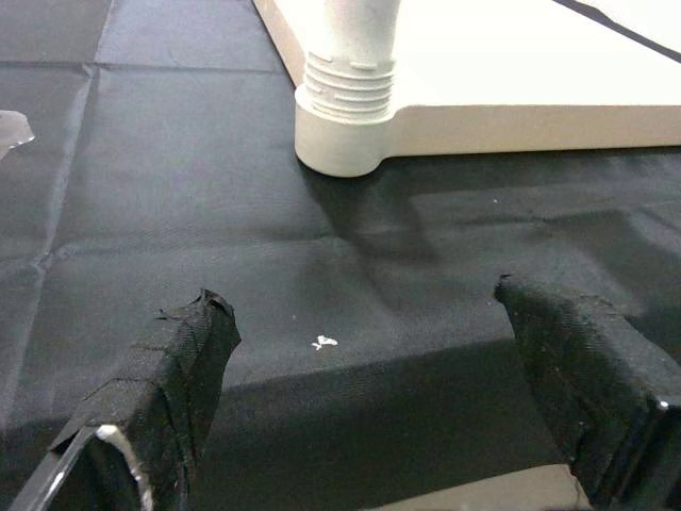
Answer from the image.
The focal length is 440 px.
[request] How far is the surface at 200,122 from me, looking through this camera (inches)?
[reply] Roughly 11.0 in.
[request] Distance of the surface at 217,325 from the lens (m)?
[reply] Looks like 0.091 m.
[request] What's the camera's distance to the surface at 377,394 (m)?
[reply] Roughly 0.171 m.
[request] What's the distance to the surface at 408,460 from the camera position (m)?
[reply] I'd say 0.192 m.
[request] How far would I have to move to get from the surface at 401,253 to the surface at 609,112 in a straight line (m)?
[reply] That's roughly 0.213 m.
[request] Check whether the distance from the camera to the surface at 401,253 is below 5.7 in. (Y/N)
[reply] N
